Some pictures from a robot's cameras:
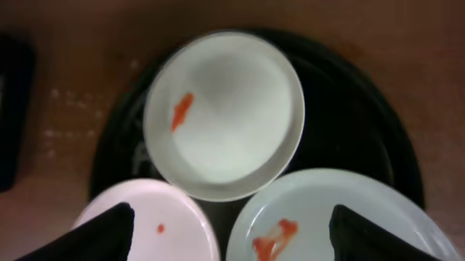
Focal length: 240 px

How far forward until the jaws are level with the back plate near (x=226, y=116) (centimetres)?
18.8cm in the pointing direction.
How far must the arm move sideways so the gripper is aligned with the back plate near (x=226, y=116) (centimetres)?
I'd say 0.6cm to the left.
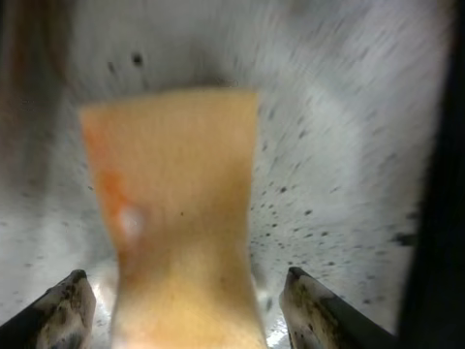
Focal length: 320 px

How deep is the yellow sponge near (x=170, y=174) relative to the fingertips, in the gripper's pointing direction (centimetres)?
Something like 1.8cm.
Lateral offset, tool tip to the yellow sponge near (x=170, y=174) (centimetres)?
That's 0.5cm to the left.
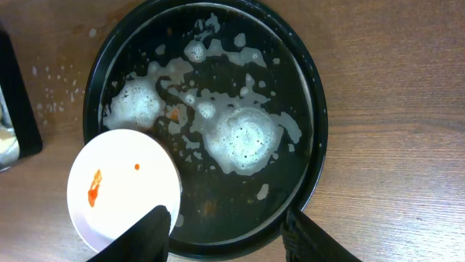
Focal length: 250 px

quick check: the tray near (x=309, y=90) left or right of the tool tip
Right, no doubt.
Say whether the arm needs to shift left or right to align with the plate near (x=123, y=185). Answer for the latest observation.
Left, no doubt.
